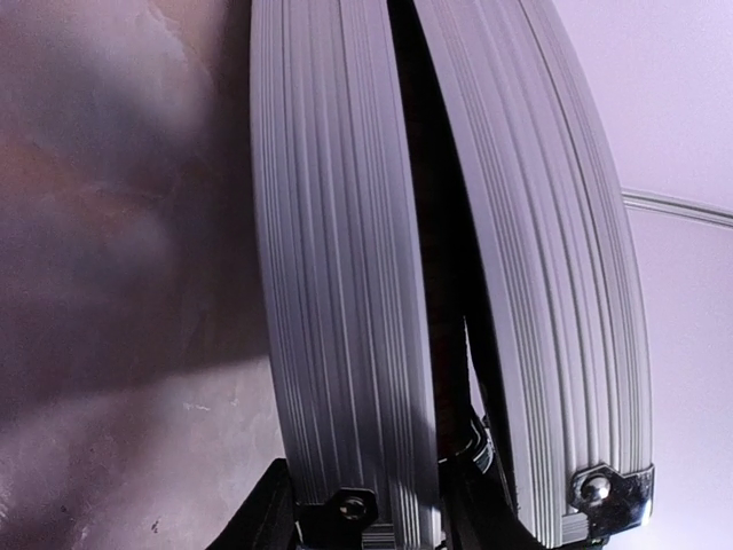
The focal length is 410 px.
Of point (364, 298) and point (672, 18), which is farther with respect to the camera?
point (672, 18)

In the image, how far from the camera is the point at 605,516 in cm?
6.3

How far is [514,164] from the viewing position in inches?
2.65

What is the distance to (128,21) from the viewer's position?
2.43 inches

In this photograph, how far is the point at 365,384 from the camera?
0.07 m

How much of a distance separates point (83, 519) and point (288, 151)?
90mm

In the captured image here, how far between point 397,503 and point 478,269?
47 mm

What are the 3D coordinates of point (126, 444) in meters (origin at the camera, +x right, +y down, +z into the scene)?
(-0.057, 0.040, 0.079)

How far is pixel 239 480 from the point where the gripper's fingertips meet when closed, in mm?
74

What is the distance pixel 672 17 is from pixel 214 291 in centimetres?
48.8

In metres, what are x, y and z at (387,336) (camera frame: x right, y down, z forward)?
(0.003, 0.010, 0.069)

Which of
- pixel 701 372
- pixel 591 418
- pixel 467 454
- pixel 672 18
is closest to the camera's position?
pixel 591 418

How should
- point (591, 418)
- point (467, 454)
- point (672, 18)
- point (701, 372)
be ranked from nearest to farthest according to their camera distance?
1. point (591, 418)
2. point (467, 454)
3. point (672, 18)
4. point (701, 372)

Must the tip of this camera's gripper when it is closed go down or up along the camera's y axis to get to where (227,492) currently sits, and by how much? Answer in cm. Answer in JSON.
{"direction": "down", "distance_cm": 2.9}

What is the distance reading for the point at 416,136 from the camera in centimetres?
7.6

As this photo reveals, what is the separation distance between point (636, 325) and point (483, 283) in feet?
0.11

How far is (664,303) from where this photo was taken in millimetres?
637

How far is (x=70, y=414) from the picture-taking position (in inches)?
2.43

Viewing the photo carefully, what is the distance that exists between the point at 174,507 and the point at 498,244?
0.367 feet

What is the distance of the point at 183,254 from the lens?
98mm

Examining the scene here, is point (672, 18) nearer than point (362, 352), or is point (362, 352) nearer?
point (362, 352)

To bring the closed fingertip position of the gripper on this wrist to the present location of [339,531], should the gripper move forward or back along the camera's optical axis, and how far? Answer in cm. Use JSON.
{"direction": "back", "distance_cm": 2.3}

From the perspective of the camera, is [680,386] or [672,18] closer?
[672,18]

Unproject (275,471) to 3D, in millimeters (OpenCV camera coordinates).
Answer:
(-21, 45, 83)

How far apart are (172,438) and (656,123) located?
0.65 metres

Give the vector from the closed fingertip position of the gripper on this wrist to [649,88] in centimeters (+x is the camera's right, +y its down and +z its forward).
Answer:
(36.3, -29.2, 30.0)

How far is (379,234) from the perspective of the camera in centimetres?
6.9
